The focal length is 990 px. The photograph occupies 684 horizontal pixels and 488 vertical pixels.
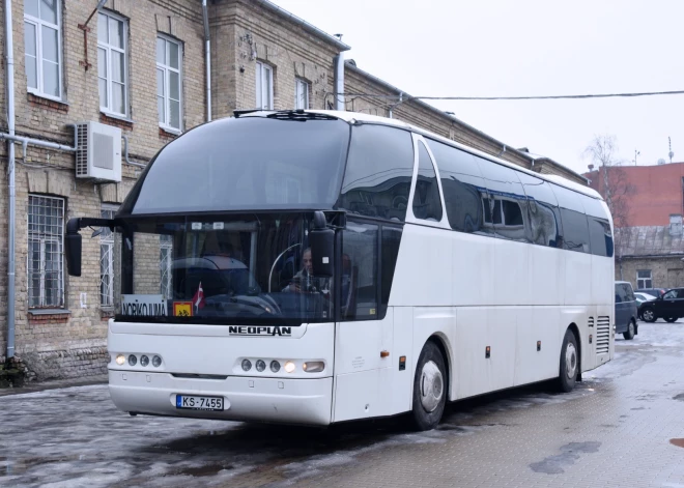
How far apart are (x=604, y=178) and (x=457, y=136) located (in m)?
37.2

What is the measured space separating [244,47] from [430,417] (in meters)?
14.2

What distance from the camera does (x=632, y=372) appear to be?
18.9m

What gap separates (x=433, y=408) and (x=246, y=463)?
110 inches

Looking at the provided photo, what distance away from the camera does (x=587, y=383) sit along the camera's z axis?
55.6ft

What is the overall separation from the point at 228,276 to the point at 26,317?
8951 mm

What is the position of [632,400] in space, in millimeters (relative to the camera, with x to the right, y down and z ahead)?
(4107, 2211, 13961)

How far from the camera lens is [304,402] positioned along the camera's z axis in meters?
8.64

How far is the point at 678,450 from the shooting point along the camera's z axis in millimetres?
9500

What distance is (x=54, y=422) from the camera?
11.4m

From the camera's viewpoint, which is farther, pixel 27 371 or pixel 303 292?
pixel 27 371

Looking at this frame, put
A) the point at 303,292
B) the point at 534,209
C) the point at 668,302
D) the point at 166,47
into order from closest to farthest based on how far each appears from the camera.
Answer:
the point at 303,292 → the point at 534,209 → the point at 166,47 → the point at 668,302

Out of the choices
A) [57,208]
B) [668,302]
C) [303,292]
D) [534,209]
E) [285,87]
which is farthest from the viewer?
[668,302]

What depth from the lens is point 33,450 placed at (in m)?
9.34

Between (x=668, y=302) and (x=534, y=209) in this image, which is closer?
(x=534, y=209)

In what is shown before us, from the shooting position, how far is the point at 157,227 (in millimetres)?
9375

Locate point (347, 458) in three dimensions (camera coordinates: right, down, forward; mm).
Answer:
(52, 1963, 9039)

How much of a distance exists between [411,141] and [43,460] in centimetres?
500

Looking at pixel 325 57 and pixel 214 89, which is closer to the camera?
pixel 214 89

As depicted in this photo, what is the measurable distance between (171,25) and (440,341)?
1254 cm

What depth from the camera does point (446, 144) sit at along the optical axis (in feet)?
39.0

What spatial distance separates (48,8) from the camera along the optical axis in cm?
1780

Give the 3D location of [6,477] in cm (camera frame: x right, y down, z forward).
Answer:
(-273, 190, 805)
